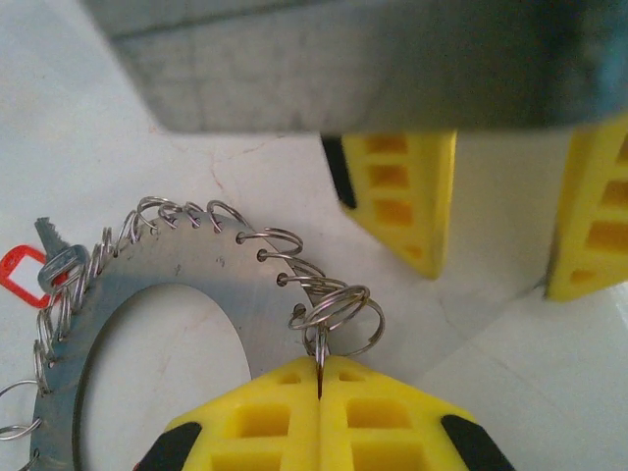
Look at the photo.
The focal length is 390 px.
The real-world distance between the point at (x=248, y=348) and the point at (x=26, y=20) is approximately 32.1 cm.
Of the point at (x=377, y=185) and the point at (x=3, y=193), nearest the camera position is the point at (x=377, y=185).
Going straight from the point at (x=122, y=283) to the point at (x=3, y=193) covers 12.5 cm.
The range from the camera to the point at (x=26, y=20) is 28.6 cm.
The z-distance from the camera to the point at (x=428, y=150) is 8.8 cm.
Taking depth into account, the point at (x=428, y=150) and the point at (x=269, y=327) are 7.0 cm apart.
